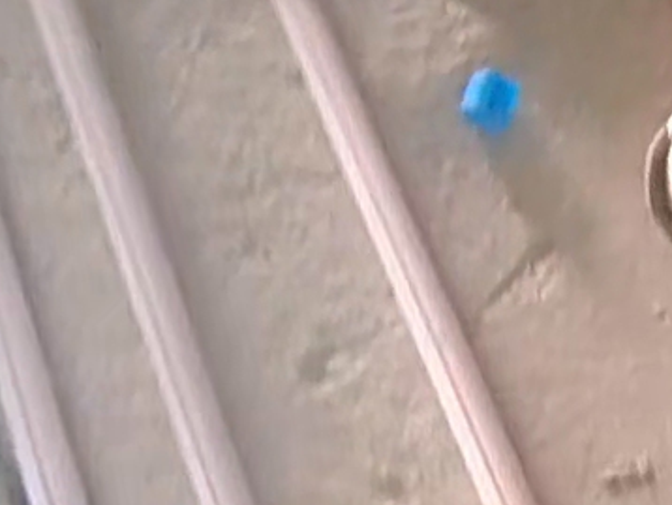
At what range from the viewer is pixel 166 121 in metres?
0.550

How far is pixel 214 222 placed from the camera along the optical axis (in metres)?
0.538

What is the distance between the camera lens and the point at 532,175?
528mm

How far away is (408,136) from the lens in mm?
541

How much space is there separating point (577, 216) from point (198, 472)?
7.76 inches

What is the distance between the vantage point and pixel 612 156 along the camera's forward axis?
524mm

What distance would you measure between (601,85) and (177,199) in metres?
0.204

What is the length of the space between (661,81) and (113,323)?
10.80 inches

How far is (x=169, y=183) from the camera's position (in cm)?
54.0

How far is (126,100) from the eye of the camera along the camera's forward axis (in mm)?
550

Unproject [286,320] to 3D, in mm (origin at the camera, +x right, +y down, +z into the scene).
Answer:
(-21, 29, 518)

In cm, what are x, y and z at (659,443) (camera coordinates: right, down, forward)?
(13.6, 8.1, 48.4)

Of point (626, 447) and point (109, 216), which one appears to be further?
point (109, 216)

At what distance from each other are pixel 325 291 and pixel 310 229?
0.030 m

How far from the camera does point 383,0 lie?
0.569 meters

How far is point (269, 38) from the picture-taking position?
565 mm

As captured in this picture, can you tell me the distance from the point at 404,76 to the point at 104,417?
0.667 ft

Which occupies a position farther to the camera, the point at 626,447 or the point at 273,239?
the point at 273,239

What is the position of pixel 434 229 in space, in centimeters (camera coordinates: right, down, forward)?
(4.4, -1.0, 52.3)

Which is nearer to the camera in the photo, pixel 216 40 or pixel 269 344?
pixel 269 344

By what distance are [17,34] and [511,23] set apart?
23.8cm
